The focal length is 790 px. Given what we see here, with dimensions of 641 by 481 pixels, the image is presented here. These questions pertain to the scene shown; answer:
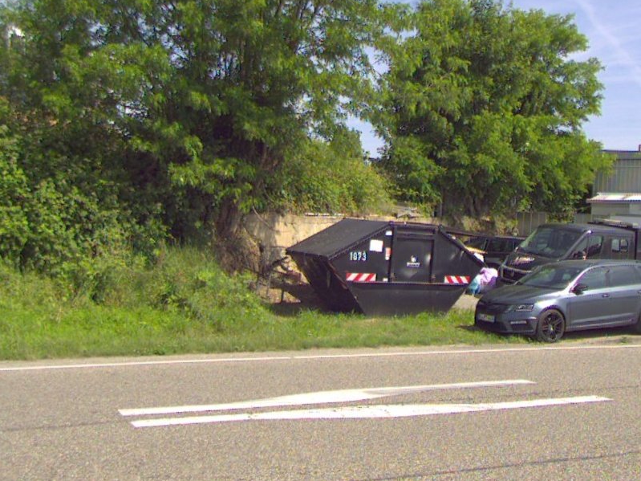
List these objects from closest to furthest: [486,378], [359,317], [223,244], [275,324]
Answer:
[486,378] → [275,324] → [359,317] → [223,244]

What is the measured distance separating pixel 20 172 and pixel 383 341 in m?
7.40

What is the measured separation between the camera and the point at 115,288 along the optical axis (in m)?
14.3

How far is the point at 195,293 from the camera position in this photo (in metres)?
14.5

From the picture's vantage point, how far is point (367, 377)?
31.7 feet

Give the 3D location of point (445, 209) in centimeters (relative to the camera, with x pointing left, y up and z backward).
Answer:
(-470, 111, -2992)

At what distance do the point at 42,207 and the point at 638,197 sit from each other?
997 inches

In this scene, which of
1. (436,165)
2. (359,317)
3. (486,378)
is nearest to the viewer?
(486,378)

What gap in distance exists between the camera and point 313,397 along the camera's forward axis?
8.22 m

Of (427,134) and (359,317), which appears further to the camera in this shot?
(427,134)

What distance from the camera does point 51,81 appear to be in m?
16.0

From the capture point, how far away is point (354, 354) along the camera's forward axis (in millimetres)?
11771

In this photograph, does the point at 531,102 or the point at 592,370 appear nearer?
the point at 592,370

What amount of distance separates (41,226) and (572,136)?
26.3m

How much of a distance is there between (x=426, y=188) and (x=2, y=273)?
17.8m

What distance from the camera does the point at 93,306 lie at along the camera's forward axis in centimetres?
1367

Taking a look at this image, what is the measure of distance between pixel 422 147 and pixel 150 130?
49.8 feet

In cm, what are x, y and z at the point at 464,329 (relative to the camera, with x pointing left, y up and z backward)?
(-272, -164, -1506)

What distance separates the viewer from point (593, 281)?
16.1 m

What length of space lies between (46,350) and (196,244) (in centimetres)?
611

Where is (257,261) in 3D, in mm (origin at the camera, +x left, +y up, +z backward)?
(1687, -534, -20781)

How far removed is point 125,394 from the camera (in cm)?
820

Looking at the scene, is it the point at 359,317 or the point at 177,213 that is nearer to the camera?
the point at 359,317
